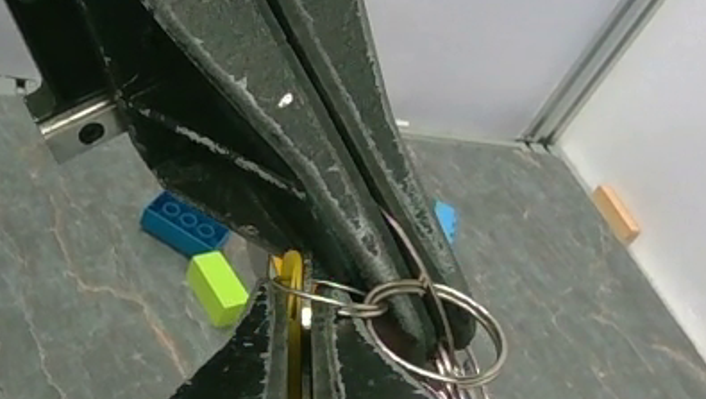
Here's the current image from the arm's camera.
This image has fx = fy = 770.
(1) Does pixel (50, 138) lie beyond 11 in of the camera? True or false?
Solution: false
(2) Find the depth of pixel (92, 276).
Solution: 54.1 cm
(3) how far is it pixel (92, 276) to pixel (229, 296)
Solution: 9.9 cm
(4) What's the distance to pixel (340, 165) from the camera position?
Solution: 13.0 cm
